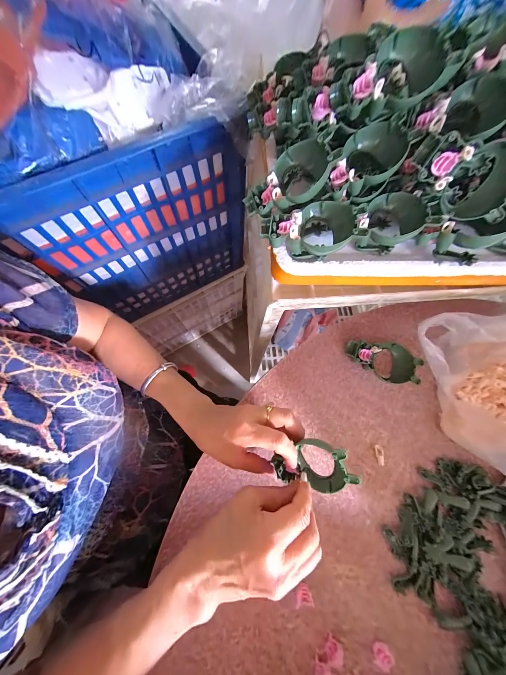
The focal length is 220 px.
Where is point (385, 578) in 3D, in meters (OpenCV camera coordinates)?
(0.159, 0.291, 0.266)

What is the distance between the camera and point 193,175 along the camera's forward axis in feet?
1.287

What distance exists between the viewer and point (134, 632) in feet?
0.625

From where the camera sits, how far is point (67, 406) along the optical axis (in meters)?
0.207

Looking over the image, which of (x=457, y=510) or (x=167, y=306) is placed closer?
(x=457, y=510)

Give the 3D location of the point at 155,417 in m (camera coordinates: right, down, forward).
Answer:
(-0.166, 0.136, 0.376)

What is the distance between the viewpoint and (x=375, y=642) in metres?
0.253

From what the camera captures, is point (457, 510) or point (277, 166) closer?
point (277, 166)

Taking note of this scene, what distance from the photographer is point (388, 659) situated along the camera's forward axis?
243 millimetres

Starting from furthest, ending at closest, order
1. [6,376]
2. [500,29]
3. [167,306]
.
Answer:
[167,306] → [500,29] → [6,376]

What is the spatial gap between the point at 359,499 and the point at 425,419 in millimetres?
147

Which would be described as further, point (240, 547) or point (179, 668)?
point (179, 668)

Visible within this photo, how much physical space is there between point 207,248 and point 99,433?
0.509 metres

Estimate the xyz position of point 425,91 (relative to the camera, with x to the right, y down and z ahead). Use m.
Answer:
(0.152, -0.215, 0.194)

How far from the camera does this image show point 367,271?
0.786 feet

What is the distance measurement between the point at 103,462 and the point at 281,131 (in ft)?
1.483

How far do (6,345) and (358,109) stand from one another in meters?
0.359

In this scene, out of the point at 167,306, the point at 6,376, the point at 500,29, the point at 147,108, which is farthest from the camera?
the point at 167,306

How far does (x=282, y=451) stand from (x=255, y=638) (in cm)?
22.8

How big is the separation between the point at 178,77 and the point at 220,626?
70.9cm

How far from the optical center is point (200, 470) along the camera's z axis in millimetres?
290

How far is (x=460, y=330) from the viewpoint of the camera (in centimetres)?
29.7

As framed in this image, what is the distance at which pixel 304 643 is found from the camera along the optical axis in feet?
0.821
